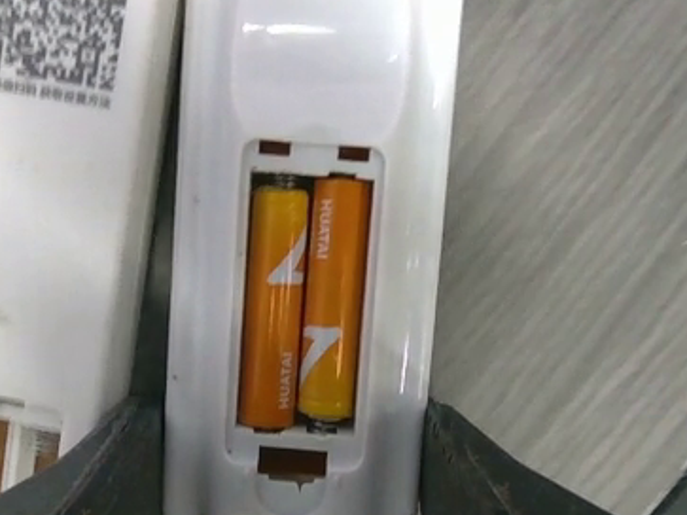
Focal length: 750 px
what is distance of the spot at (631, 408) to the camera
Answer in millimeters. 154
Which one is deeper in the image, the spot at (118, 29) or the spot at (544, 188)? spot at (544, 188)
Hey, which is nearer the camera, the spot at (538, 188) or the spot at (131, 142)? spot at (131, 142)
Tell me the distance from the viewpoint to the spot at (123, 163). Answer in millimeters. 127
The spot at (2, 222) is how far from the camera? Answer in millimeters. 127
